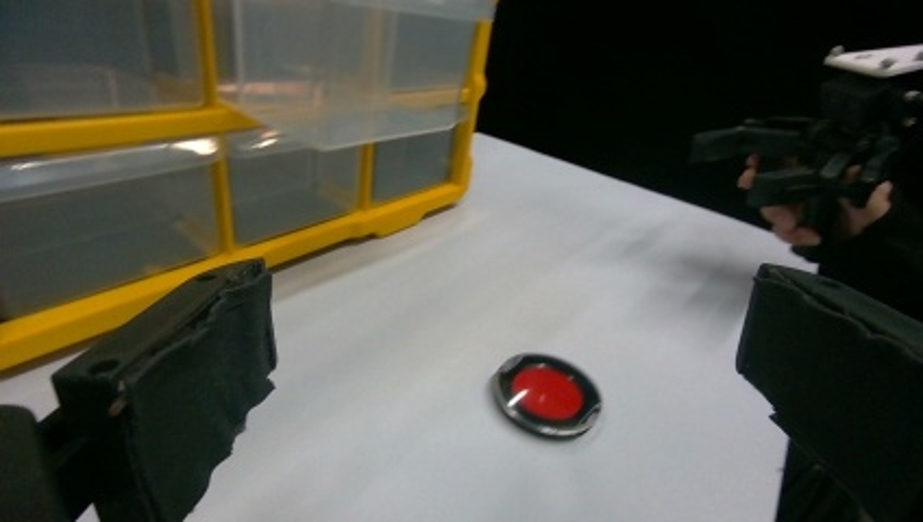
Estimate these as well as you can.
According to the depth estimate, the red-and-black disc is 27 centimeters from the camera.
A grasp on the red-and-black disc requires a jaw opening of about 6 centimeters.
